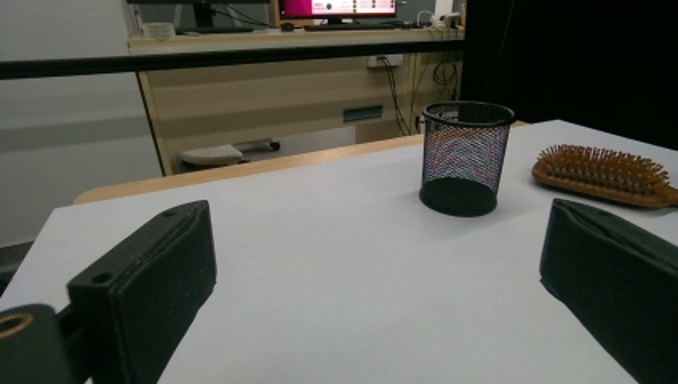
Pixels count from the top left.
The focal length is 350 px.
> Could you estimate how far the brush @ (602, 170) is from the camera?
15 inches.
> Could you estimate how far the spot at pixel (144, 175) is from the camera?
53 inches.
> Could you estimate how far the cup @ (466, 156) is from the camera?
13 inches.
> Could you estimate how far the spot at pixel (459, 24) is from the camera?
66 inches.
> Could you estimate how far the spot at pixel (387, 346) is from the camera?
8 inches.
